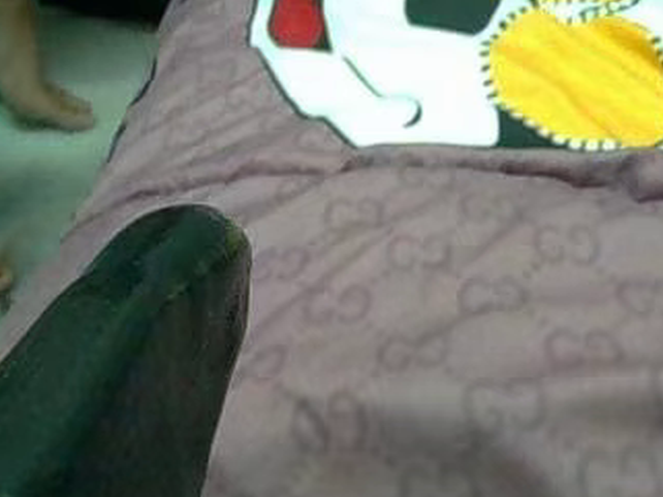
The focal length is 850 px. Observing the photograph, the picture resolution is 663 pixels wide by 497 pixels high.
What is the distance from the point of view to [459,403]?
0.556 ft

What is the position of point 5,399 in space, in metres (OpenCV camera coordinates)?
(-0.024, 0.011, 0.067)

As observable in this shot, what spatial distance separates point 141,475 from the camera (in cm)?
7.4

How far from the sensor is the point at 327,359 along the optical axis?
18.7 cm

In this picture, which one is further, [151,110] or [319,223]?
[151,110]

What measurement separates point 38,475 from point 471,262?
153 millimetres

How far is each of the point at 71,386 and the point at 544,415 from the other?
0.379 feet

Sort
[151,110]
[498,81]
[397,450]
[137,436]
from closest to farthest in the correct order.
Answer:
[137,436], [397,450], [498,81], [151,110]

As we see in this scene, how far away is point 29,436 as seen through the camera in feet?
0.209

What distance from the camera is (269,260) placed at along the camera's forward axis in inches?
8.71

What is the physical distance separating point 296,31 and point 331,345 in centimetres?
16.8

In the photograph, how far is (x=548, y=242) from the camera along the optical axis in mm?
207

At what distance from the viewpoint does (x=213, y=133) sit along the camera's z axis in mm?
290

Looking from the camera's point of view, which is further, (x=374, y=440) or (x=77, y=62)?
(x=77, y=62)

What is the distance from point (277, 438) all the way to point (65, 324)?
4.39 inches

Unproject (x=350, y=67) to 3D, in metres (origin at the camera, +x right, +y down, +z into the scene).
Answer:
(0.007, -0.065, 0.299)

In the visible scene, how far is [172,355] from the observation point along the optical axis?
0.080 meters

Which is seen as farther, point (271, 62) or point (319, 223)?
point (271, 62)

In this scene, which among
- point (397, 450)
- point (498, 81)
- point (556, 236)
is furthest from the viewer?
point (498, 81)

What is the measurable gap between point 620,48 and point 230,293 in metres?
0.234

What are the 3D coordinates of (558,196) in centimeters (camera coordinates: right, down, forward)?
(6.2, -1.4, 22.5)

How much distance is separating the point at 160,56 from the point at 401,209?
0.566 ft

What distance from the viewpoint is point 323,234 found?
0.225 meters
